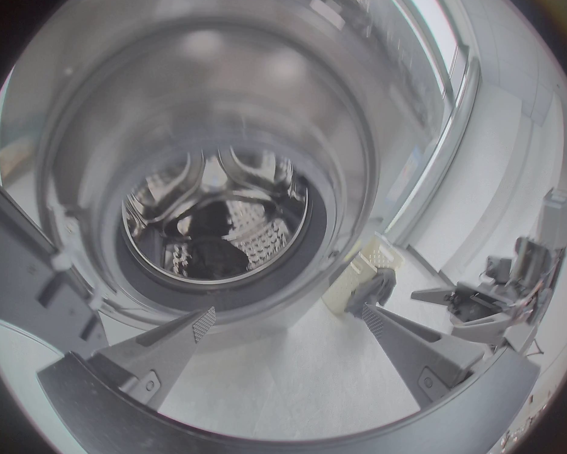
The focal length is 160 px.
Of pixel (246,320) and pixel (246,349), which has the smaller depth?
Of pixel (246,320) and pixel (246,349), the shallower in depth is pixel (246,320).
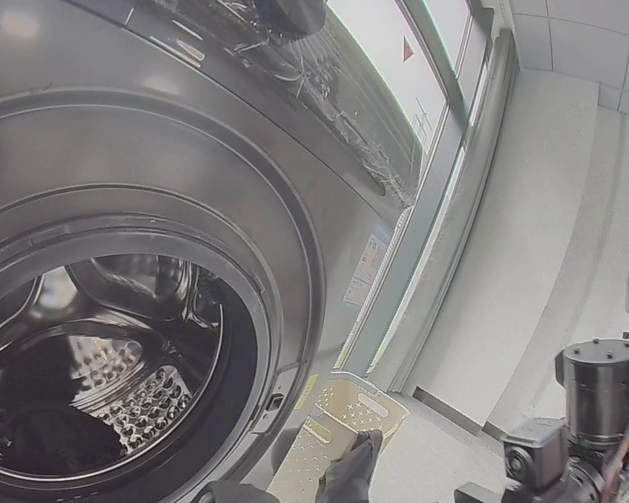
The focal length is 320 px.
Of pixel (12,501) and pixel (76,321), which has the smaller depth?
Of pixel (12,501) and pixel (76,321), the shallower in depth is pixel (12,501).
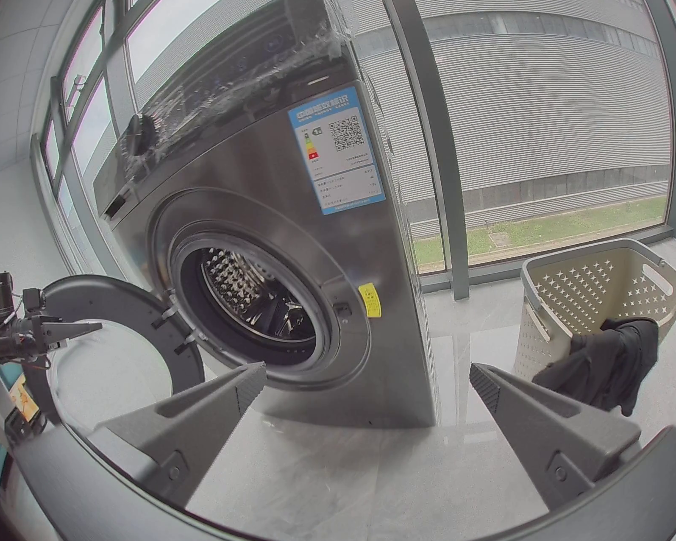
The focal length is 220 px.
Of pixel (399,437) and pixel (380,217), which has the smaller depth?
Of pixel (399,437) and pixel (380,217), the shallower in depth is pixel (380,217).
